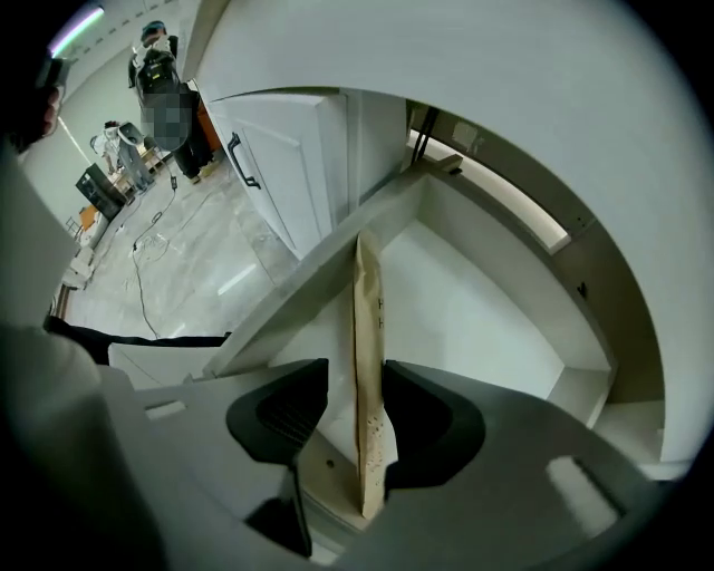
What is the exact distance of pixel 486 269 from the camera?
0.123 m

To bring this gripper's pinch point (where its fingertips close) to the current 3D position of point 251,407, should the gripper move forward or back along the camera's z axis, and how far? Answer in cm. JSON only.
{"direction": "back", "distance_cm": 6.4}

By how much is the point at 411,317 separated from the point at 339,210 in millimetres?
101

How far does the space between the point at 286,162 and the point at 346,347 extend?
16.9 cm

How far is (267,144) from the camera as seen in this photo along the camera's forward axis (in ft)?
0.426

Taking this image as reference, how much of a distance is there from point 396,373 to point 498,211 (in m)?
0.123

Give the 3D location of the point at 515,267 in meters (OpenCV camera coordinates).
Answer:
(0.118, -0.010, 0.099)

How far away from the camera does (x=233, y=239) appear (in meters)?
0.781

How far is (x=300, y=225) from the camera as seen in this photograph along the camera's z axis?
237mm

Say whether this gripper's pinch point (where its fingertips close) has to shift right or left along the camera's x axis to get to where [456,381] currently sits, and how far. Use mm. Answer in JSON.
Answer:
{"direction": "right", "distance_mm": 50}

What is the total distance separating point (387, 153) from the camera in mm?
100

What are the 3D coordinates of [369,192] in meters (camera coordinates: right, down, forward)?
(0.008, -0.066, 0.118)

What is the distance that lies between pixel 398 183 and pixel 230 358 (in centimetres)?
16.0

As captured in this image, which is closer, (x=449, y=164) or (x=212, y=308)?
(x=449, y=164)

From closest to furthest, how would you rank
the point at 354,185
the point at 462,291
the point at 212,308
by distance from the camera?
1. the point at 354,185
2. the point at 462,291
3. the point at 212,308

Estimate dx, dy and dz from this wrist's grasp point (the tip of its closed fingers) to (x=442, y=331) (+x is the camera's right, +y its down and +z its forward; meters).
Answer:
(0.073, -0.012, 0.017)

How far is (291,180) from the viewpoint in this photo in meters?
0.143

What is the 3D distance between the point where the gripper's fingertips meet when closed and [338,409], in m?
0.053

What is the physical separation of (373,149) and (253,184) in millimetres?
311

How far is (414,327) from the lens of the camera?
0.127 meters

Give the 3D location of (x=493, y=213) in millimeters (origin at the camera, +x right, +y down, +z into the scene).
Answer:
(91, -45, 92)

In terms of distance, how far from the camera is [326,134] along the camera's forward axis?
7.0cm

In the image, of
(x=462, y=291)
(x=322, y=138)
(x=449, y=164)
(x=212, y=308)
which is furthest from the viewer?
(x=212, y=308)

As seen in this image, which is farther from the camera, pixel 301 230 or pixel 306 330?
pixel 301 230

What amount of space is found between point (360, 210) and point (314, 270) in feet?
0.156

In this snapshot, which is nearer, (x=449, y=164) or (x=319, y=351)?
(x=319, y=351)

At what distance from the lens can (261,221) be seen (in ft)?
2.692
